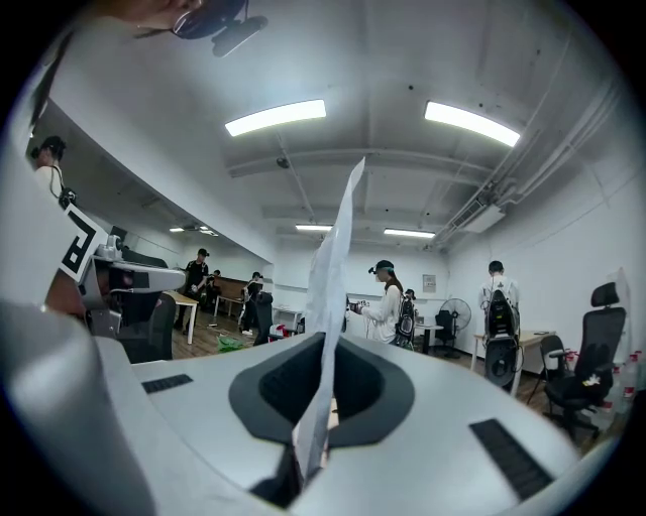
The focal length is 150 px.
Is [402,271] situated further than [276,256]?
No

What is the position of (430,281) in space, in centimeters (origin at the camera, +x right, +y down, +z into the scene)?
(324.3, 69.4, 417.1)

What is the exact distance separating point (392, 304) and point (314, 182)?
9.535ft

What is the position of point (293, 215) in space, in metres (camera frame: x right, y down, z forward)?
(-0.918, -1.246, 4.143)

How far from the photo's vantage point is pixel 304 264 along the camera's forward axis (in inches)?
200.68

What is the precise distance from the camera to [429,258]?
433.0 centimetres

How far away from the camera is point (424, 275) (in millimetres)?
4251

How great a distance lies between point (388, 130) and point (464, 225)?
100.80 inches

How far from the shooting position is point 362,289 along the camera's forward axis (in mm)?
4546

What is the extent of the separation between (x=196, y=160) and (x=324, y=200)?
9.416 ft

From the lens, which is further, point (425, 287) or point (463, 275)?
point (425, 287)

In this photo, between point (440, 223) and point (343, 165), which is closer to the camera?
point (343, 165)

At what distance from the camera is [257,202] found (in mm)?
3984

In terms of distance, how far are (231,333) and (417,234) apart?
516.4 centimetres

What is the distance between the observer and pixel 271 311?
87.18 inches

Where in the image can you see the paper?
(332, 272)

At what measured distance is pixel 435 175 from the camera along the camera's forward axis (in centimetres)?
211.7

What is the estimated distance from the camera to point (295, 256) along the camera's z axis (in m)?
5.231
